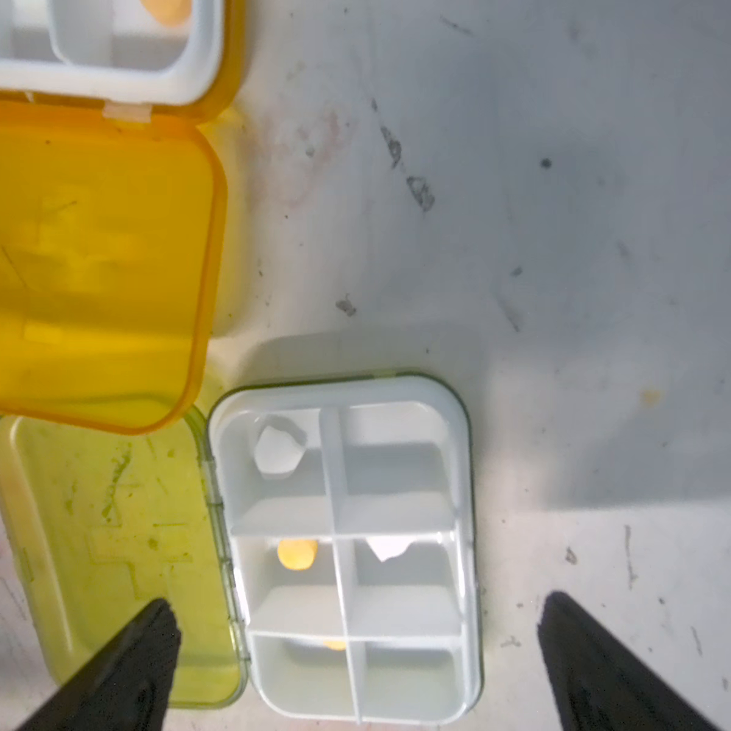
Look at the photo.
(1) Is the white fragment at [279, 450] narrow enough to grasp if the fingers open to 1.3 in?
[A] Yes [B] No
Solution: A
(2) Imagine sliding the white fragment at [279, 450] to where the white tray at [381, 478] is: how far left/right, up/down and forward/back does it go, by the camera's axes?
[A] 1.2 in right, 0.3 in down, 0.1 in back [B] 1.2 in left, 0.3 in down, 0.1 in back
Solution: A
